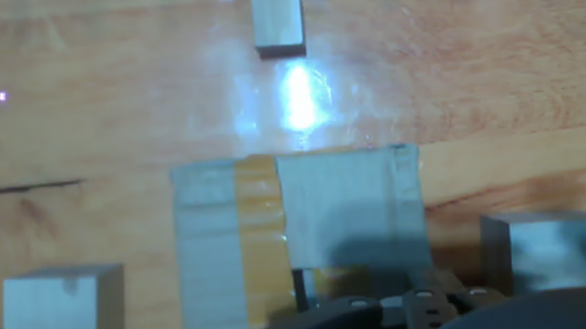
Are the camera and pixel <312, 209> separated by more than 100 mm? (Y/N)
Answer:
Y
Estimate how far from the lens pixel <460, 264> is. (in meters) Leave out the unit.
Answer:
0.378
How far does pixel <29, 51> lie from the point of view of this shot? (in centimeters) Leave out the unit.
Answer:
38.9
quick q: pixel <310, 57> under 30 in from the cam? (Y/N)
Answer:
Y
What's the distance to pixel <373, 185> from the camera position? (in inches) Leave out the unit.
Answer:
10.6
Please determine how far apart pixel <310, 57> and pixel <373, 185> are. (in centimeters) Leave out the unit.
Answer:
13.9
